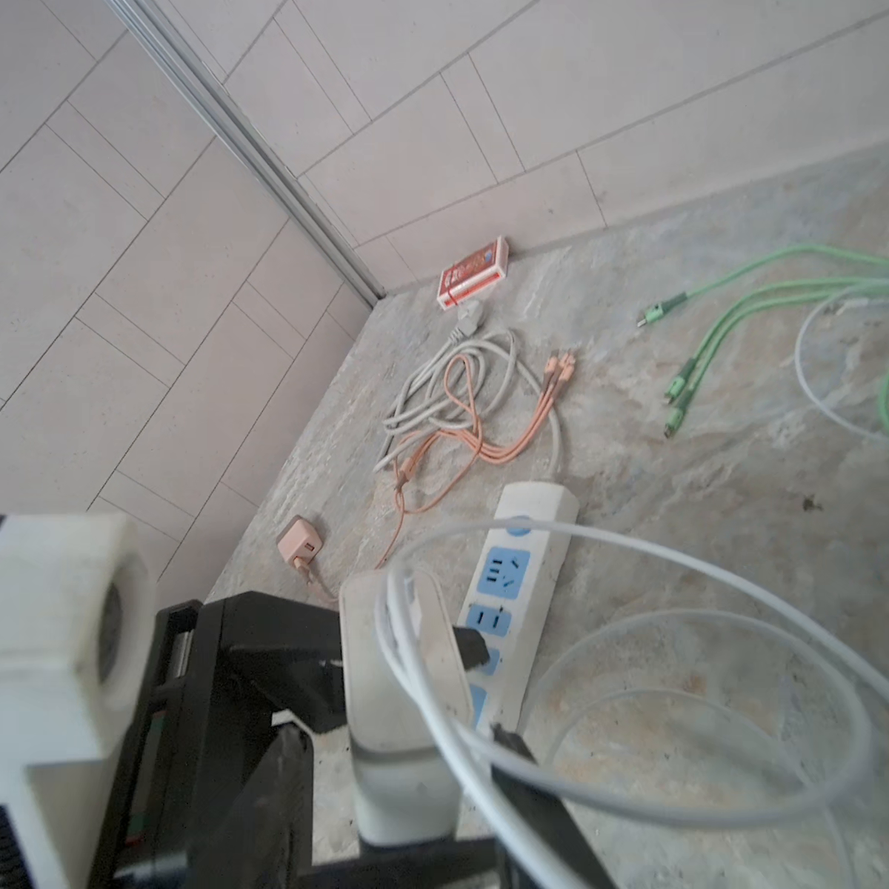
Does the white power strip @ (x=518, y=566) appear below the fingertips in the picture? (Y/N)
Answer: N
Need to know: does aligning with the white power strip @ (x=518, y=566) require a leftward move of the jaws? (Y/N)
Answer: N
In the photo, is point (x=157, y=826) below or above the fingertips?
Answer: below
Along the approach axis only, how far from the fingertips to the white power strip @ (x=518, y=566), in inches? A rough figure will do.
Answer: 9 in
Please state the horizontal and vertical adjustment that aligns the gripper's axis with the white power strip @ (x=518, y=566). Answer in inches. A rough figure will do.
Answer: 3 in right / 5 in down
